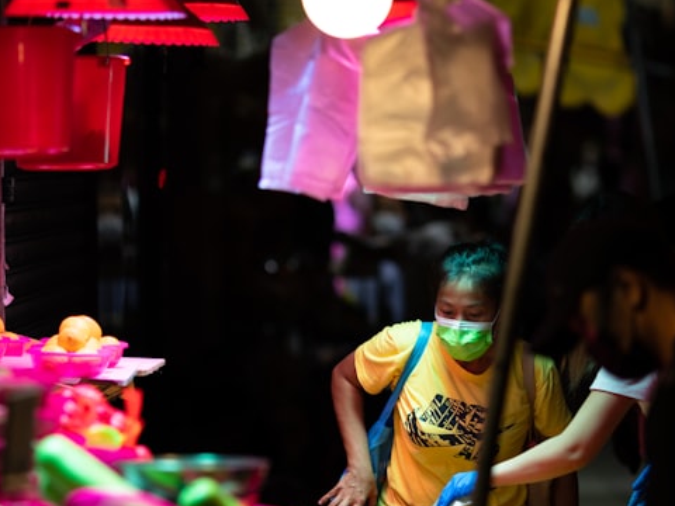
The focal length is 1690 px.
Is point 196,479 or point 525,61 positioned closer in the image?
point 196,479

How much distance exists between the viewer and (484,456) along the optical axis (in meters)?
3.42

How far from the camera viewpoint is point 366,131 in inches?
144

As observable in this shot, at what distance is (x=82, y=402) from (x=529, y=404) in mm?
1915

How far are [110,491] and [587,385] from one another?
313 centimetres

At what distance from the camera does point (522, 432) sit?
5.60m

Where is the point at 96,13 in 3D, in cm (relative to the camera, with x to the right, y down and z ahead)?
(-60, -60, 420)

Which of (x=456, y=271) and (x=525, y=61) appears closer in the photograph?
(x=456, y=271)

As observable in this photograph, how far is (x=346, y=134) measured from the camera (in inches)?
163

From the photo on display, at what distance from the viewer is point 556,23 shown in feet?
11.2

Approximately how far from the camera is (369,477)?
5.78m

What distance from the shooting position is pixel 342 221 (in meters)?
15.2

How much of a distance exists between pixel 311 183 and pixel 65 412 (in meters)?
0.83

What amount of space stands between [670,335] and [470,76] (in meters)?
0.69

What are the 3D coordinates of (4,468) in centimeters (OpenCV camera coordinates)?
(-65, 42, 323)

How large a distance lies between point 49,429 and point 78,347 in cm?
215

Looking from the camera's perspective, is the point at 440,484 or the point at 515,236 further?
the point at 440,484

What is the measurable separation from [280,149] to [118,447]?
841mm

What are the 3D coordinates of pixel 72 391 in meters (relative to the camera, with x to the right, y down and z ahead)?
(-0.70, 0.36, 4.39)

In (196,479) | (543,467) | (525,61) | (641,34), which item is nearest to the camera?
(196,479)

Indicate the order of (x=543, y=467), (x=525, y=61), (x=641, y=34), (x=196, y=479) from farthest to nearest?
(x=641, y=34), (x=525, y=61), (x=543, y=467), (x=196, y=479)

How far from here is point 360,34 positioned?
13.4ft

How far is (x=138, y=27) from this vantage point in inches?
201
